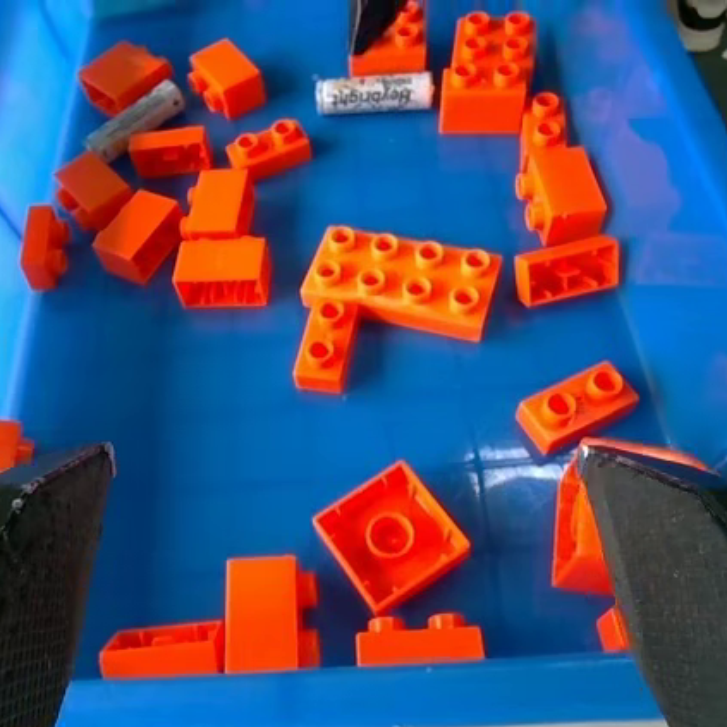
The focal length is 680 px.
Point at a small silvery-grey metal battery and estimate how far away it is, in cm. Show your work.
Location: (382, 93)
Endpoints: (317, 98), (433, 90)
Size in pixels = √((433 - 317)² + (98 - 90)²) = 116 px
Physical size ≈ 4.4 cm
Depth = focal length · physical size / size in pixels = 680 · 4.4 / 116 = 25.8 cm
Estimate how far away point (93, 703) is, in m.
0.12
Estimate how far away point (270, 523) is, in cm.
18.9
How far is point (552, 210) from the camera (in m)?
0.21
